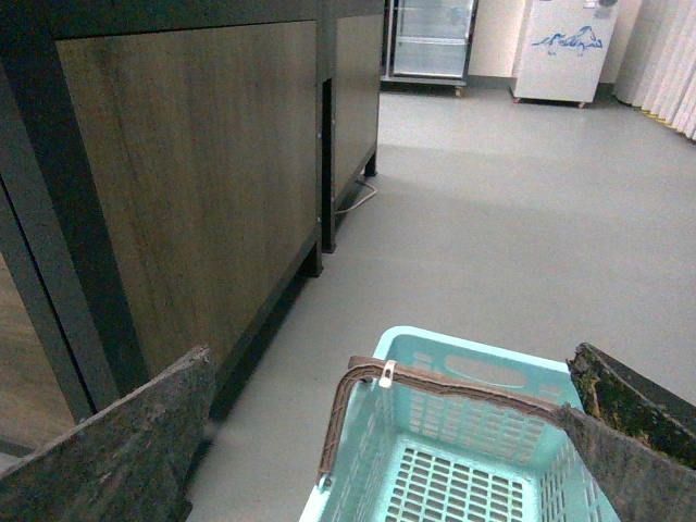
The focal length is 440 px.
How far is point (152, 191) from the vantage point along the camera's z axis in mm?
415

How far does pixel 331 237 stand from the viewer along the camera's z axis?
112.9 centimetres

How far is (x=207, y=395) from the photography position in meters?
0.093

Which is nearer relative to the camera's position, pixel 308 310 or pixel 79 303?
pixel 79 303

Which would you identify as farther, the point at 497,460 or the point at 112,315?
the point at 497,460

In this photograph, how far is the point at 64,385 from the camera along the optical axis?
0.428m

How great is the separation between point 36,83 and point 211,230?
0.270 m

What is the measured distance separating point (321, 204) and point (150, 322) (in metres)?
0.678

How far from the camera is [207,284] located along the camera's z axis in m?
0.546

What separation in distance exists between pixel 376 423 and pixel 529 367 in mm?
216

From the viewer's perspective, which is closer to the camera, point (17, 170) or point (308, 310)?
point (17, 170)

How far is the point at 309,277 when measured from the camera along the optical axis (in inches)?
40.92

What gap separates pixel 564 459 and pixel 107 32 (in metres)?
0.646

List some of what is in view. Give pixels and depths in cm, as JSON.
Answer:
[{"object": "dark wooden cabinet", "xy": [197, 163], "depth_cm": 48.5}]

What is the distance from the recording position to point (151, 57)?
38.5cm

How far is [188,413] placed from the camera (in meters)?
0.085

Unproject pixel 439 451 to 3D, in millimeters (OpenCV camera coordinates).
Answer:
(136, 272, 637)

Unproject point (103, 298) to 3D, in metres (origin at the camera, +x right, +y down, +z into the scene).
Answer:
(-0.210, 0.027, 0.372)
